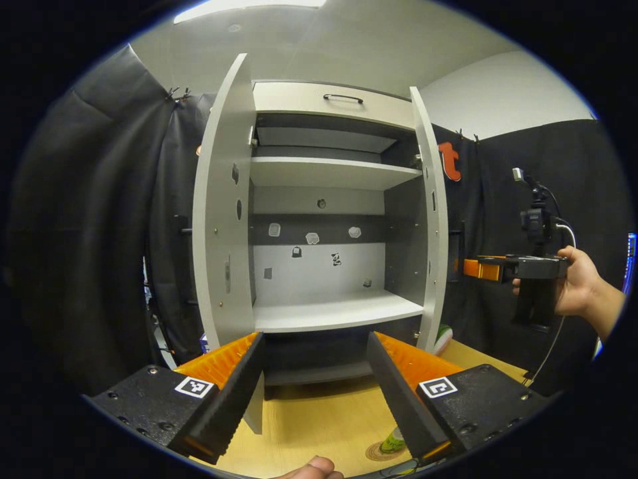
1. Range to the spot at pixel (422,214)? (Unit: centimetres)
The spot at pixel (422,214) sits about 53.9 centimetres away.
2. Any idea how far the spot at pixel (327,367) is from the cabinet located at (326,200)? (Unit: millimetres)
622 millimetres
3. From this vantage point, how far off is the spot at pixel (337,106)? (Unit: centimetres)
46.0 centimetres.
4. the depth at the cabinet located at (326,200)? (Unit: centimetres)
The depth is 74.5 centimetres.
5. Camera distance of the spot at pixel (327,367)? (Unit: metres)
The depth is 0.513 metres.
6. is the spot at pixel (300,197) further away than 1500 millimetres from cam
No
